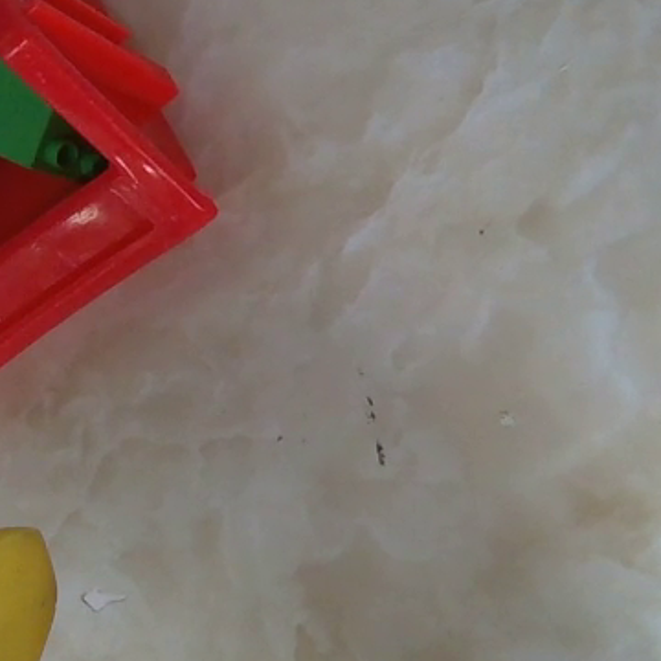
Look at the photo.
[request] fingertips to the red bin near (21,267), forward component along the tool axis only? Answer in cm.
[reply] 12.1
[request] If you want to line up with the red bin near (21,267), is it a left or a right move?
[reply] left
